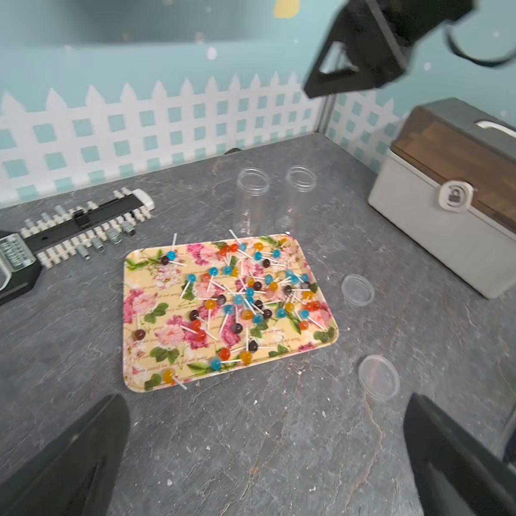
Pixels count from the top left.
### how far sideways is the lid at pixel (377, 371) from the tool tip
Report lengths in meters.
Right by 0.166 m

### Give me the range from the camera to the floral-printed tray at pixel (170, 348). Report lengths in meters.
About 0.386 m

### Is the floral-printed tray left or right of the robot hand?
Left

